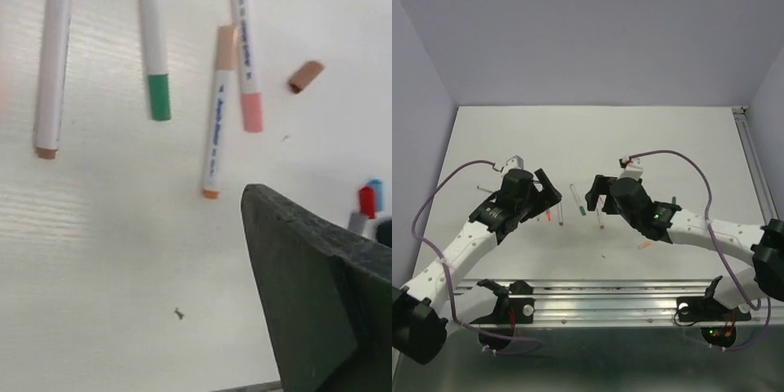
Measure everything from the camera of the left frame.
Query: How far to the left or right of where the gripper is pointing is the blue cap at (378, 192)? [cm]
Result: right 23.7
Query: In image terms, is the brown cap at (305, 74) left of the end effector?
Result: No
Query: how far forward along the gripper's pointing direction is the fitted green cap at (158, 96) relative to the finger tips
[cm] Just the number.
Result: 12.8
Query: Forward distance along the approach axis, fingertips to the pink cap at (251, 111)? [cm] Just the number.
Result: 14.9
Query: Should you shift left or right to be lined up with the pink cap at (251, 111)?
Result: right
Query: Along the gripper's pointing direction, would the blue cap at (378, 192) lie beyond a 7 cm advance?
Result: Yes
